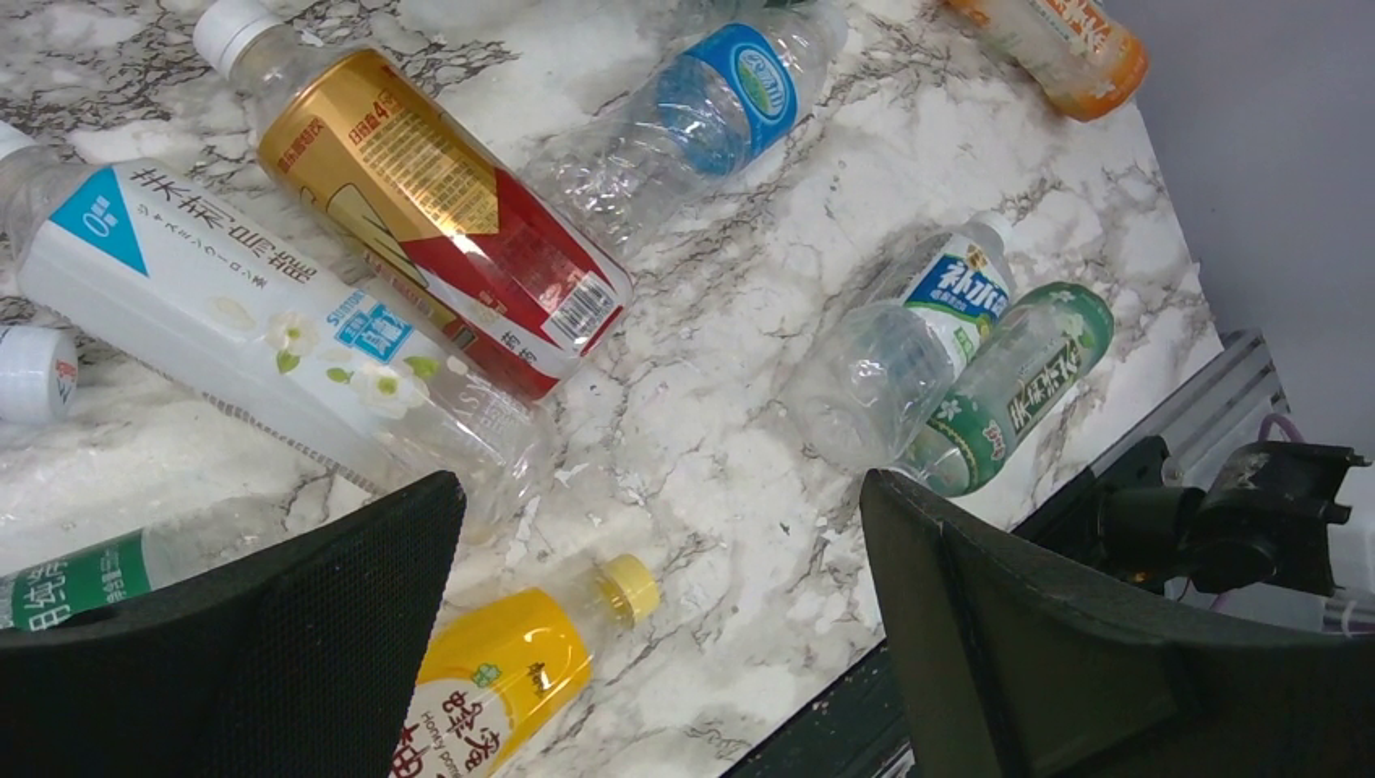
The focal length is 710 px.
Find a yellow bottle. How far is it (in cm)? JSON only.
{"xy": [508, 660], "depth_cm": 26.6}
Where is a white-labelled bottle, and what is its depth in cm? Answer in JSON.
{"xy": [871, 381], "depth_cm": 35.3}
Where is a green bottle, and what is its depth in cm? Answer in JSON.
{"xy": [1048, 341], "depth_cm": 42.9}
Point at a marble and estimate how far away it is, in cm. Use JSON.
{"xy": [933, 141], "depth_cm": 48.9}
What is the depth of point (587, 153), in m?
0.324
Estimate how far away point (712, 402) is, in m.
0.381
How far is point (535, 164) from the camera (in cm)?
33.2
